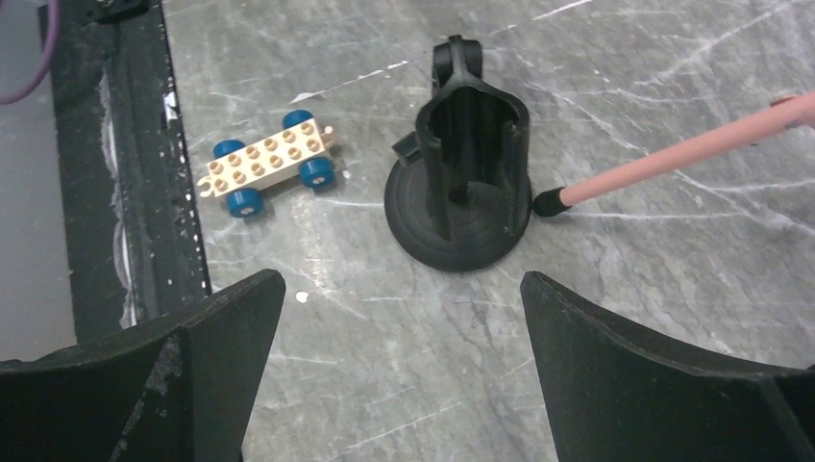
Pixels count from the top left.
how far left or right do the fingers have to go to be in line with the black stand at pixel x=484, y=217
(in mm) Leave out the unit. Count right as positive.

58

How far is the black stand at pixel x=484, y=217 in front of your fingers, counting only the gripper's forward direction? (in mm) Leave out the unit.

130

